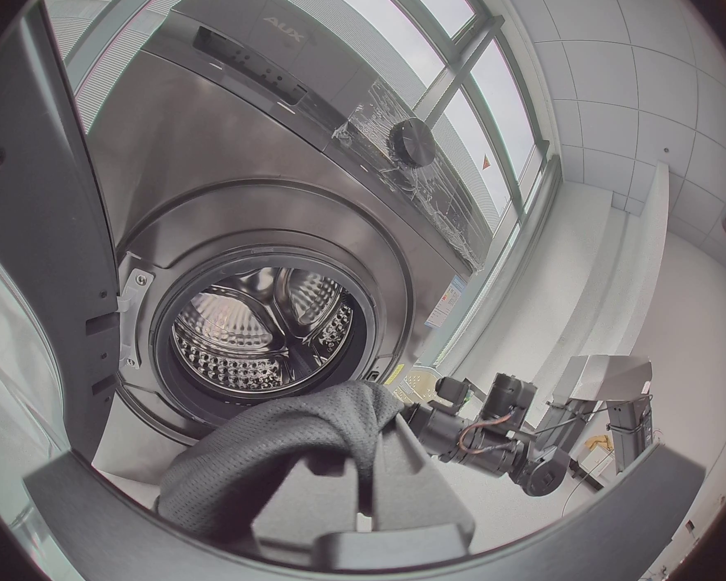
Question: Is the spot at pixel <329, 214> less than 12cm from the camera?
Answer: no

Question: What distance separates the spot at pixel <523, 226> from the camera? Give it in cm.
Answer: 191.0cm

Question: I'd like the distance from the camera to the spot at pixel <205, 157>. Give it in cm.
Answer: 13.9cm

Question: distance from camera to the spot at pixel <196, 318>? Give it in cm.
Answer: 44.6cm

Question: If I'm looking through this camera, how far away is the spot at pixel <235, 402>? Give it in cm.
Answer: 32.9cm

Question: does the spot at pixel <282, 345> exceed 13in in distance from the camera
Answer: yes

